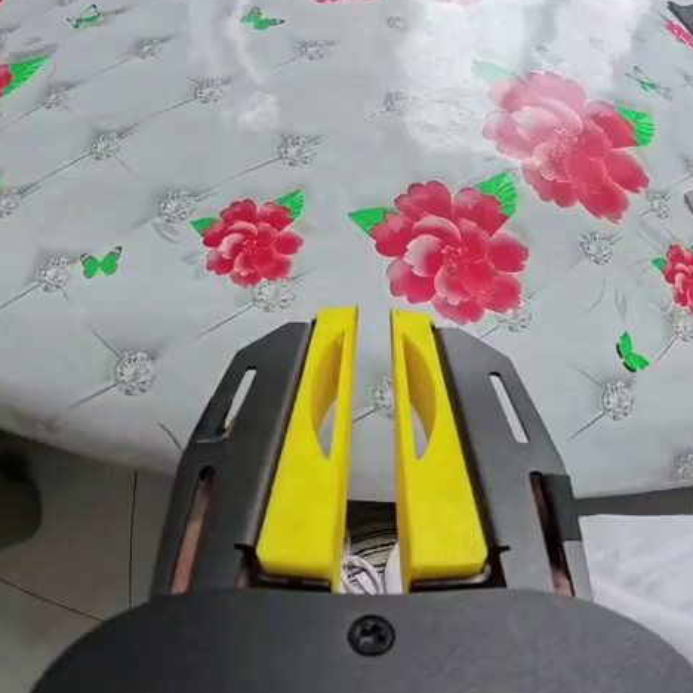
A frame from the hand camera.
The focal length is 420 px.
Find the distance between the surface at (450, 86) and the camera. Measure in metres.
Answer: Approximately 0.313 metres.
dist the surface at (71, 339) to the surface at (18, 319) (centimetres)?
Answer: approx 5.3 centimetres
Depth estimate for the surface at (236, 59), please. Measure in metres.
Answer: The depth is 0.317 metres.
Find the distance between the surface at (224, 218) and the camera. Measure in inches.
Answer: I'd say 10.9 inches.
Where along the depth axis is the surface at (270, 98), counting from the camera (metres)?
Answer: About 0.307 metres.
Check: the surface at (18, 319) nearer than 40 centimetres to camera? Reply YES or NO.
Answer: YES
